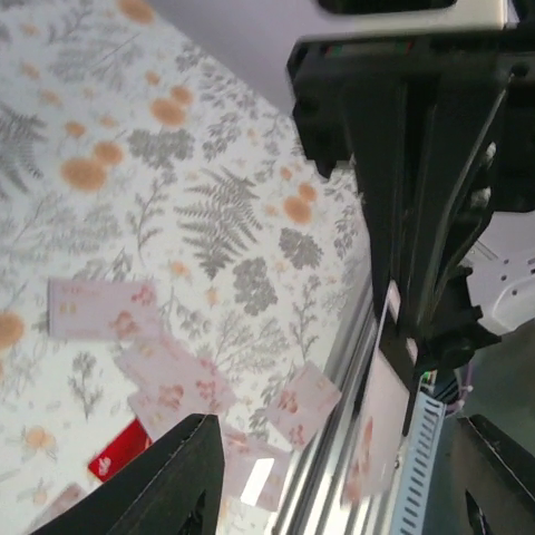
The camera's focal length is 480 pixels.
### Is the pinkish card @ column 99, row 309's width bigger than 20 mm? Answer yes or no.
yes

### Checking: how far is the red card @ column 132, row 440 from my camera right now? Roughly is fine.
Depth: 39 cm.

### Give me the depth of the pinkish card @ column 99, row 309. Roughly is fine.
Around 42 cm.

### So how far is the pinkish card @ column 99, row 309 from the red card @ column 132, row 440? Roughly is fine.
Somewhere around 12 cm.

